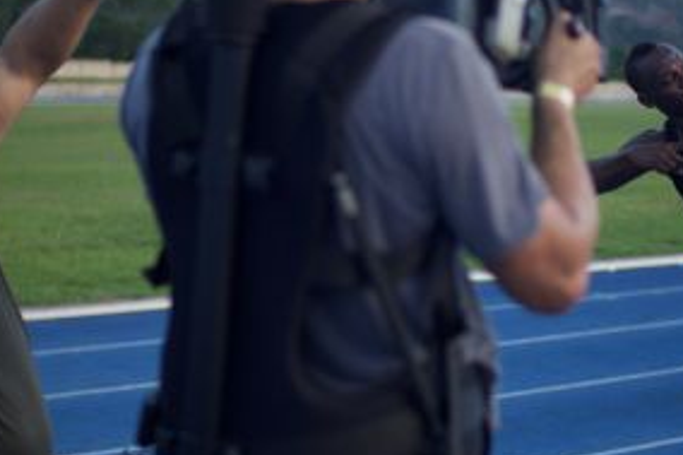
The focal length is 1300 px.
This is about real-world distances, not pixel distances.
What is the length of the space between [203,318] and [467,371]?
0.36 m

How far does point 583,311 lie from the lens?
1006 cm

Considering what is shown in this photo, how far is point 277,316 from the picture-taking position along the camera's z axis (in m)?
1.69

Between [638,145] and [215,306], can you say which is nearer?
[215,306]

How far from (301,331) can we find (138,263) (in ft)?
35.6

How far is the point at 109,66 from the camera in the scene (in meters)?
59.7

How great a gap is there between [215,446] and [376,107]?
509mm

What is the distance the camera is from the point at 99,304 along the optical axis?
1016 centimetres

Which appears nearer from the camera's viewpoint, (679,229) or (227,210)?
(227,210)

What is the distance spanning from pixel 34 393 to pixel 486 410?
1259mm

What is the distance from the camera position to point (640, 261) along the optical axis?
12571mm

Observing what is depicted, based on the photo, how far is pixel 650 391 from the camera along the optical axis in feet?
25.3

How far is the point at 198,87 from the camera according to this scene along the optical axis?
1.78 meters

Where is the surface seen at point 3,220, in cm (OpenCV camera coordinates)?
(-392, -8, 1534)

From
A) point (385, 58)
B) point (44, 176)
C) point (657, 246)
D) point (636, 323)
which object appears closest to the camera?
point (385, 58)

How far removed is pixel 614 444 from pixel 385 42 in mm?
5318

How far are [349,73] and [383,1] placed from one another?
0.30 metres

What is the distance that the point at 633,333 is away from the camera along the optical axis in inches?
367

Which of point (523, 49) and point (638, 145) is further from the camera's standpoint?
point (638, 145)

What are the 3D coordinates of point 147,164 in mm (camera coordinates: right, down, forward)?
(-278, -90, 1888)

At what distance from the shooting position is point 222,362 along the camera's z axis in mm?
1732

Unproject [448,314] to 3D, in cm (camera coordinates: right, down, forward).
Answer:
(14, 12, 173)

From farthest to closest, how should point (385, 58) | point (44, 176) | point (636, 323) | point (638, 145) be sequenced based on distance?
point (44, 176) → point (636, 323) → point (638, 145) → point (385, 58)
